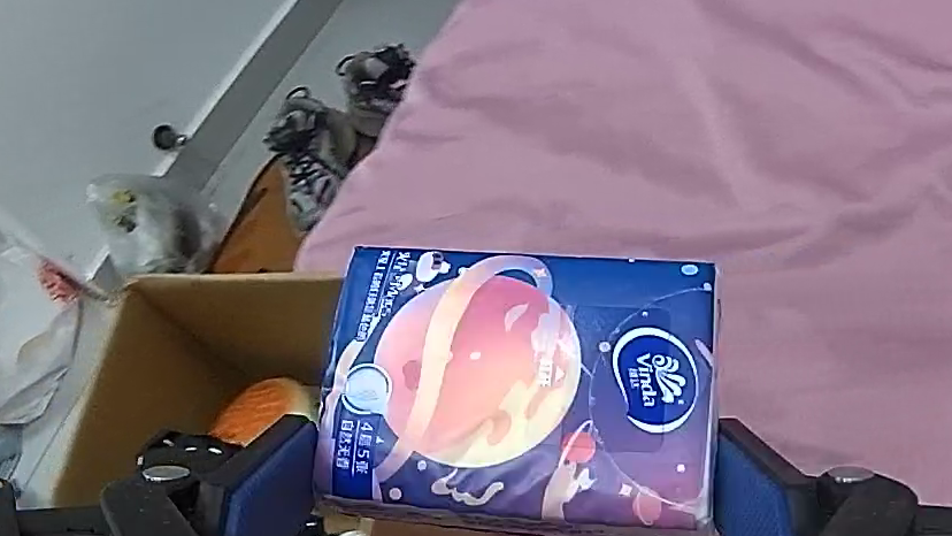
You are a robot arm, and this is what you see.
**What would you say the width of the box seen at (494,392) is? Use inches. Just the number.**
2.4

**If you measured from the camera, would the pink bedsheet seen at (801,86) or the box seen at (494,392) be closer?**
box

**Determine the distance from the box seen at (494,392) to the pink bedsheet seen at (801,86). Use inches. Just the number.**
11.6

